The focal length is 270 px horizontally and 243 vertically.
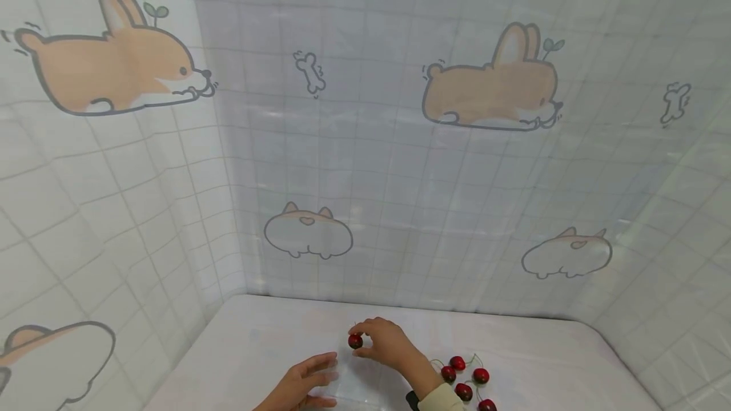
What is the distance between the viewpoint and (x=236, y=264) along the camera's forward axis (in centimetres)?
70.2

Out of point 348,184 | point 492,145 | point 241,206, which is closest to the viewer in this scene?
point 492,145

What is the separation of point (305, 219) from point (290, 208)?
0.042 meters

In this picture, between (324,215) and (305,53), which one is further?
(324,215)

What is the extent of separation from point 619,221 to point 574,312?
0.307 meters

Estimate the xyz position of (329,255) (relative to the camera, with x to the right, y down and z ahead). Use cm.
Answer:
(-11.3, 13.5, 65.2)

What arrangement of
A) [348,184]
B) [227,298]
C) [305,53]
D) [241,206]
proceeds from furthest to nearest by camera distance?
[227,298] → [241,206] → [348,184] → [305,53]

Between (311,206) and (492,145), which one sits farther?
(311,206)

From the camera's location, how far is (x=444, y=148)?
1.628 feet

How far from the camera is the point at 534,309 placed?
72.1 centimetres

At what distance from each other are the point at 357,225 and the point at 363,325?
23.1cm

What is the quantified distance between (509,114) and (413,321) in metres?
0.592

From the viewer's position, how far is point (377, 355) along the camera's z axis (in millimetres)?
498

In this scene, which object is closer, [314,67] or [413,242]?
[314,67]

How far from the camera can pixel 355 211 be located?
1.915ft

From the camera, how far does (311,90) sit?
18.05 inches

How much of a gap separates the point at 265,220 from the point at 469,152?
469mm

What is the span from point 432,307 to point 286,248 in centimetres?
43.8

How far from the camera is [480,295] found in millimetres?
706

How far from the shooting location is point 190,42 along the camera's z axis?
17.66 inches

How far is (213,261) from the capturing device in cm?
65.2

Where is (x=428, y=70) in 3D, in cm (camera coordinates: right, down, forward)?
(8.6, -24.4, 43.2)

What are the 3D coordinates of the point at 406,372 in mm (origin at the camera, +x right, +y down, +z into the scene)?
(54, 325, 467)
